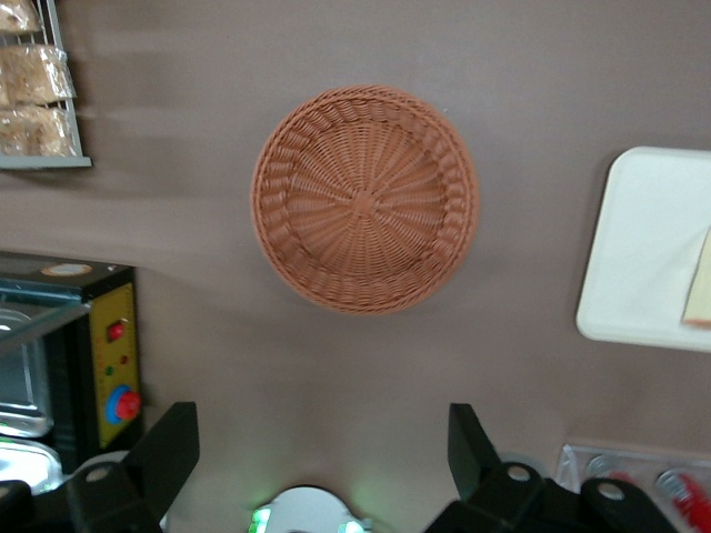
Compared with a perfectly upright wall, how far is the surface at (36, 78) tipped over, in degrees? 86
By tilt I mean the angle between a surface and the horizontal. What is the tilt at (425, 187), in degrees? 0
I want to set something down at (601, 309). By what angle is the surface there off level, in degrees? 1
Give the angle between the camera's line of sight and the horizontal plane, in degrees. 75
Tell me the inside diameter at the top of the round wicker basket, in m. 0.273
